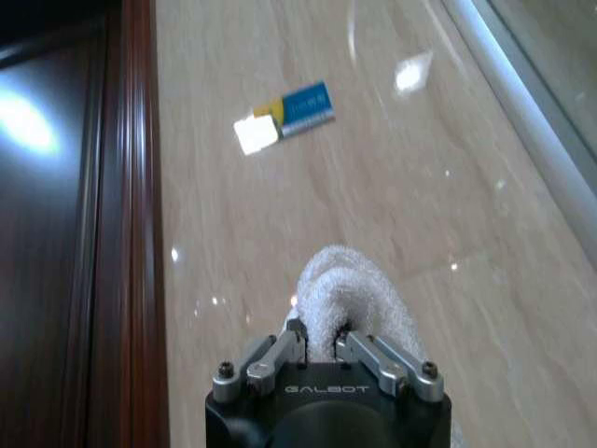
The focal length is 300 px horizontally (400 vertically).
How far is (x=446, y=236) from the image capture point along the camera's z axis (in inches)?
14.43

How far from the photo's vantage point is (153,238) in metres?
0.408

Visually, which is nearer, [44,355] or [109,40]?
[44,355]

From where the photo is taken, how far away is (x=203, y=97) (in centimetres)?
51.2

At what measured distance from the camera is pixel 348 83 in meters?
0.474

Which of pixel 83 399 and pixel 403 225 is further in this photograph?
pixel 83 399

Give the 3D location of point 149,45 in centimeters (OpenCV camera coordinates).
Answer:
(-29.0, -25.9, 56.4)

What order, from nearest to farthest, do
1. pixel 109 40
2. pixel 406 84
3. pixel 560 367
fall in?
1. pixel 560 367
2. pixel 406 84
3. pixel 109 40

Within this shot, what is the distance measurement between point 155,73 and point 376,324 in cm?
53.8

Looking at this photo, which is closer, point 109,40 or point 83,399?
point 83,399

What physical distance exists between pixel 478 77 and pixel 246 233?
1.231ft

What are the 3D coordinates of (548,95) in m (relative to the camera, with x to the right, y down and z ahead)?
(0.309, -0.126, 0.382)

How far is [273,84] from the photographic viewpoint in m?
0.497

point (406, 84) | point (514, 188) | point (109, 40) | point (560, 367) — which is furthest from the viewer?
point (109, 40)

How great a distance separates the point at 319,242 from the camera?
1.276 feet

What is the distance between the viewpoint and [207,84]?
521 millimetres

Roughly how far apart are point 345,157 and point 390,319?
25.6 cm

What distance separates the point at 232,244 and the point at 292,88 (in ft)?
0.712

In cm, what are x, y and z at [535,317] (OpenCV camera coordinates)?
(24.8, 7.1, 32.1)

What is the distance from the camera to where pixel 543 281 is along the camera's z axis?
0.333m

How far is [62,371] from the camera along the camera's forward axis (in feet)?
1.568

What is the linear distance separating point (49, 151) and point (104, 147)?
13.6cm

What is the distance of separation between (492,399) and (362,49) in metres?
0.408
